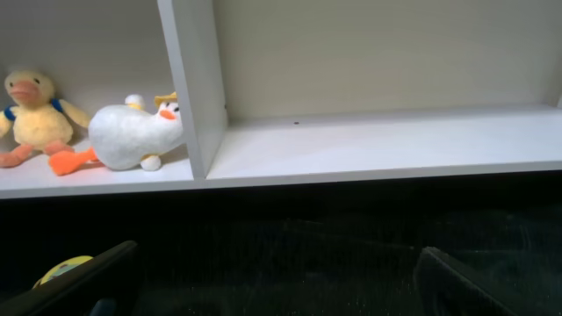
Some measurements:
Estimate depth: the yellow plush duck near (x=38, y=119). Estimated at 37.9 cm.
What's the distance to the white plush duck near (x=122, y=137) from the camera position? 31.4 cm or so.
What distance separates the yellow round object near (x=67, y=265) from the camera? I'd say 33.0 cm.
